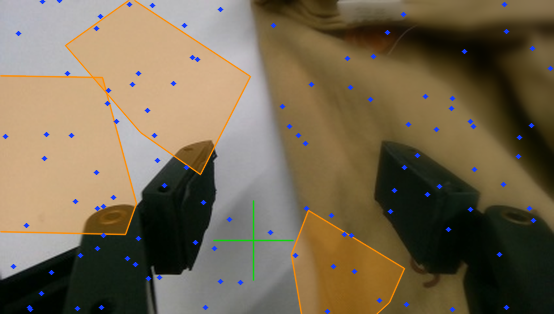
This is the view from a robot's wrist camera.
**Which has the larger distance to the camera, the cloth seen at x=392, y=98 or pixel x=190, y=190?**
cloth seen at x=392, y=98

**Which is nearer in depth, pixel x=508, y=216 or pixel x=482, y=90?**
pixel x=508, y=216

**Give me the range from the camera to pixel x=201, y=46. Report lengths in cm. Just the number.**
16.0

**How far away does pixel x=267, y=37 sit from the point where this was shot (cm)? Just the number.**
15.7

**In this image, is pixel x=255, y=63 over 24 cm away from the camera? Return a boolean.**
false

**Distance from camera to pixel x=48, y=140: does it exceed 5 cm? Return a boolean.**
true

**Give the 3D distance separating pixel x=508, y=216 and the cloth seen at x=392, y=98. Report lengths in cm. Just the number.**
6.4

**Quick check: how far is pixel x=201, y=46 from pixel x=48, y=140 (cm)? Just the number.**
9.0

